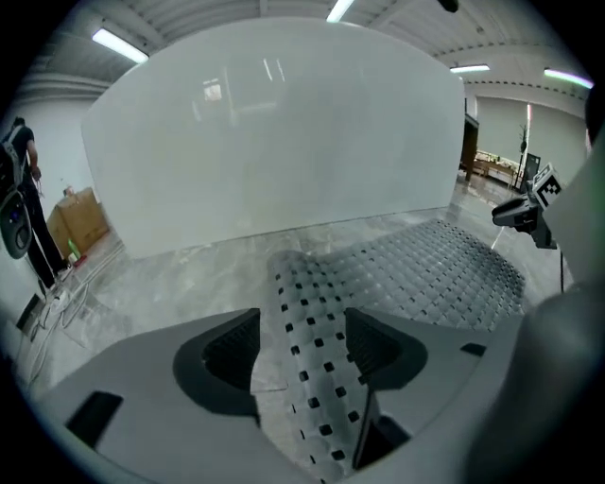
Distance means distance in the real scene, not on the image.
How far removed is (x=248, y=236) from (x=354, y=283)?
0.940 ft

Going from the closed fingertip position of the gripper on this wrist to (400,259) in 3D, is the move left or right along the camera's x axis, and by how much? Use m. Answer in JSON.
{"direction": "right", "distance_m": 0.184}

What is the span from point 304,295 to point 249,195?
0.862ft

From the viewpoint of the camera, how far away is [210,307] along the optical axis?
20.4 cm

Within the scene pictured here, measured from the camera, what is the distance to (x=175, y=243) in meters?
0.333

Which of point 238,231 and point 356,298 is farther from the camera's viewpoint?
point 238,231

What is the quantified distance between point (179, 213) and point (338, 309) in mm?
429

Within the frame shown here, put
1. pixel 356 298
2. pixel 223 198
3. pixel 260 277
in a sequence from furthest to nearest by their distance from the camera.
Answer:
pixel 223 198
pixel 260 277
pixel 356 298

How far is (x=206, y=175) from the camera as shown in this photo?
27.8cm

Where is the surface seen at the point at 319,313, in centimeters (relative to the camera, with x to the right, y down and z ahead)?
(2.1, 10.3, 18.9)

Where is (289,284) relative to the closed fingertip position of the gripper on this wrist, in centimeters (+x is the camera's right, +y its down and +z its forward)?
(-3.3, 2.0, 12.3)

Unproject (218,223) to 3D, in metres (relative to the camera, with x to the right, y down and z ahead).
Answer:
(-0.226, -0.044, 0.342)

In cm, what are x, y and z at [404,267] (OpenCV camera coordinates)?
(18.9, 5.1, 23.9)

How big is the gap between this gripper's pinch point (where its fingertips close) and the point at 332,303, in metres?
0.103

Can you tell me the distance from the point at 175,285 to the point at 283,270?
24.3 cm

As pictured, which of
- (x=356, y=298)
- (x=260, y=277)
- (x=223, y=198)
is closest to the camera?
(x=356, y=298)

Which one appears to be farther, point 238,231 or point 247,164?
point 238,231

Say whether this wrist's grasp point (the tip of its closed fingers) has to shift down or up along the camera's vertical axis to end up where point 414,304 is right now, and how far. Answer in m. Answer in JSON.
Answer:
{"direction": "down", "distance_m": 0.046}

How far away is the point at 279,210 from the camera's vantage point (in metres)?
0.361

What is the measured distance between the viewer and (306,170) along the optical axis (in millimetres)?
326

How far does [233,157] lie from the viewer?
27.5cm

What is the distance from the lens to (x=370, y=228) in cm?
36.6

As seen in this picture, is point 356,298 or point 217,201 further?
point 217,201

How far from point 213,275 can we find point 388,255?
36.2 cm

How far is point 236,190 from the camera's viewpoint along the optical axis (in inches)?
12.34

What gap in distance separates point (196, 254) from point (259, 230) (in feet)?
0.595

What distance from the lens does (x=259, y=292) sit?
0.746 feet
